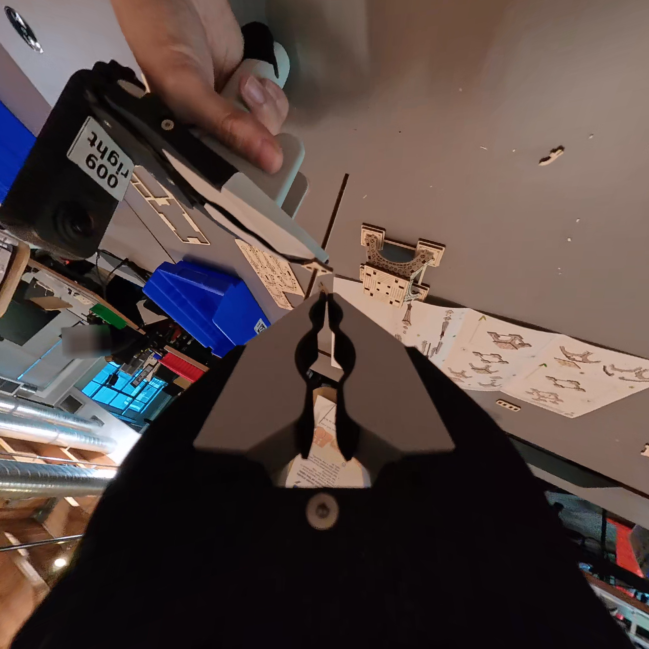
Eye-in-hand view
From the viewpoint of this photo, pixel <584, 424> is 368 mm away.
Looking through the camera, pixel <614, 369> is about 271 mm away.
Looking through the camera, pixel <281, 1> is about 171 mm away.
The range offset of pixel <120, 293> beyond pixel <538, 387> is 2764 mm.
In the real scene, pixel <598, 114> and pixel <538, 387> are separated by 308 mm, point to point.
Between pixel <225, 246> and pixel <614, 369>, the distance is 522 mm.
